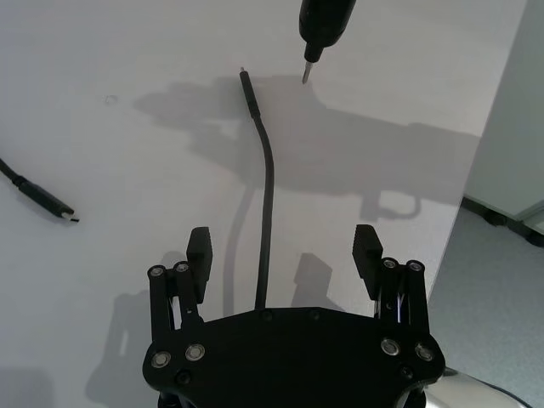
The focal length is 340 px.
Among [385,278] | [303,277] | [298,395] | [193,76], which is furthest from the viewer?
[193,76]

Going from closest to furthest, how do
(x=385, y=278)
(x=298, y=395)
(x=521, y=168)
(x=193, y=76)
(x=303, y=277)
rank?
(x=298, y=395)
(x=385, y=278)
(x=303, y=277)
(x=193, y=76)
(x=521, y=168)

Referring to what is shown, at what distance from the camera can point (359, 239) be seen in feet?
0.538

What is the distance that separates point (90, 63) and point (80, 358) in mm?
194

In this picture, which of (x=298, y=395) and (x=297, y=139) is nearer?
(x=298, y=395)

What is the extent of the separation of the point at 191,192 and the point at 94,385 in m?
0.108

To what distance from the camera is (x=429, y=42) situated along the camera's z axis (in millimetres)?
290

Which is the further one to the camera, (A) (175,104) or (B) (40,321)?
(A) (175,104)

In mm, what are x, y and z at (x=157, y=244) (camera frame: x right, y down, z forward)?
(-63, 22, 185)

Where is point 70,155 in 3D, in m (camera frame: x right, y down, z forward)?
(-0.121, -0.031, 0.201)

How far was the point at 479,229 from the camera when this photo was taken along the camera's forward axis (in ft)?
4.146

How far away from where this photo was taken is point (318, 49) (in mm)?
165

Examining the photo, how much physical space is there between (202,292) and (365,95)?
0.621 feet

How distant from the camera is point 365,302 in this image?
185 millimetres

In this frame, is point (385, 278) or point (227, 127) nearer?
point (385, 278)

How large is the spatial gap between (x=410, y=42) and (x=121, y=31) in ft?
0.779

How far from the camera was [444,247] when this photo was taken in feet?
0.678

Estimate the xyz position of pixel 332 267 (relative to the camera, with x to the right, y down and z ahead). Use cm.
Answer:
(3.5, 3.5, 19.1)

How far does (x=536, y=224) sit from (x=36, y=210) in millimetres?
1462

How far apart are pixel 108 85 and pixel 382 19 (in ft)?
0.779

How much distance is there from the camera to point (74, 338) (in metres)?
0.160

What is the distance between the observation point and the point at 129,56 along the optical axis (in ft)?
0.794

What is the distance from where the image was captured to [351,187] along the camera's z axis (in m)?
0.216
